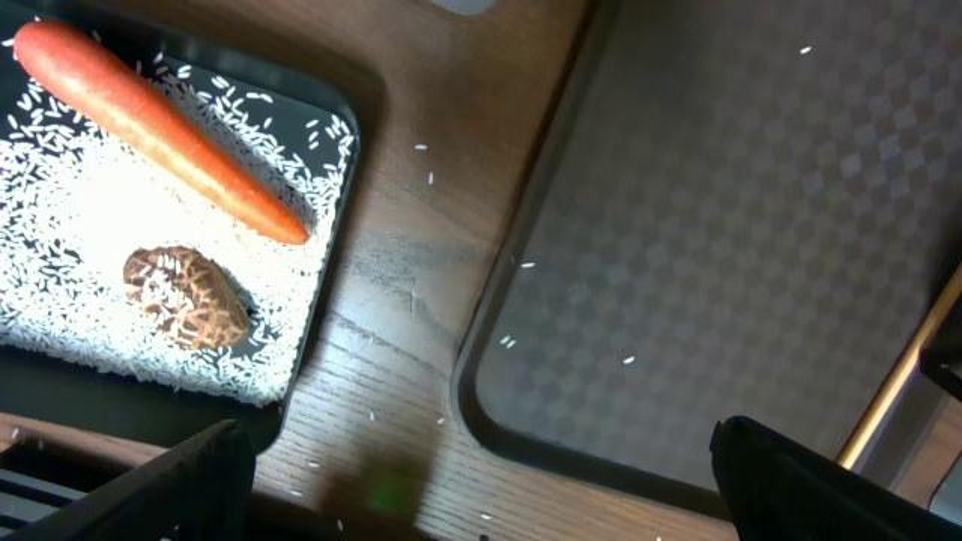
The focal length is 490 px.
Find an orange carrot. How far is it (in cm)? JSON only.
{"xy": [78, 69], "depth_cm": 20.6}
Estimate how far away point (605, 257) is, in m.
0.277
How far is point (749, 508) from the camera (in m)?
0.085
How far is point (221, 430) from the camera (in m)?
0.086
